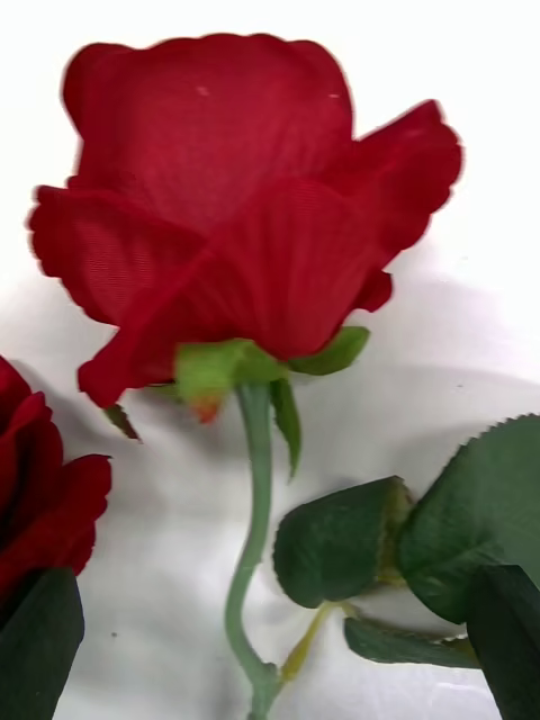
1. Distance of the point at (x=498, y=117) from the lens? Tell me briefly.
The depth is 0.124 m.
2. What's the distance from my viewpoint to the point at (x=224, y=524)? Tell me briefly.
It's about 0.131 m away.
3. Seen from the camera, which is farther off, the point at (x=425, y=155) or the point at (x=127, y=23)? Tell me briefly.
I think the point at (x=127, y=23).
4. Give me the range from the camera to the point at (x=86, y=432). Tell me briefly.
The depth is 0.137 m.
5. Can you measure the point at (x=86, y=432) to the point at (x=425, y=155)? Tell me briefly.
Somewhere around 0.119 m.
6. For this image, determine the depth of the point at (x=505, y=115). Tell me briefly.
That's 0.123 m.
7. Please give distance of the point at (x=127, y=23) from the point at (x=484, y=426). Tell me briefly.
roughly 0.164 m
